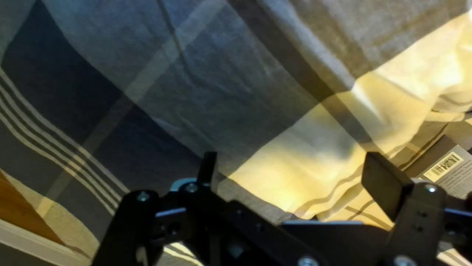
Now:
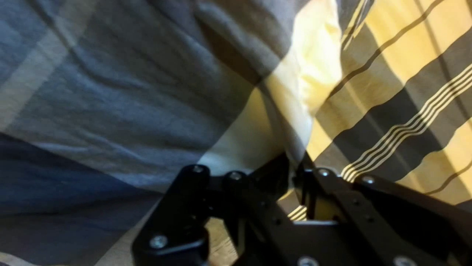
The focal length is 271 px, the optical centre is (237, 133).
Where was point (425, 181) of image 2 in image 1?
out of view
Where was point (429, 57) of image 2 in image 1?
out of view
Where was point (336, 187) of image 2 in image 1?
on the gripper
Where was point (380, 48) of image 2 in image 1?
out of view
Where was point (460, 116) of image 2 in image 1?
out of view
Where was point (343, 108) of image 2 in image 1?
out of view
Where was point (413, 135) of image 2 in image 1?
out of view
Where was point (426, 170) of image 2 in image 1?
out of view
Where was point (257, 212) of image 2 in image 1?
on the gripper
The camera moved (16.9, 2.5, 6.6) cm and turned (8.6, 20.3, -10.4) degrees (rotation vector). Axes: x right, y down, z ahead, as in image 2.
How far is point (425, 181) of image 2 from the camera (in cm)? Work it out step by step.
Match in image 1: out of view, so can't triangulate
Estimated depth ≈ 54.9 cm
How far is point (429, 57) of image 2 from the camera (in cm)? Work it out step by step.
Match in image 1: out of view, so can't triangulate
Estimated depth ≈ 45.9 cm
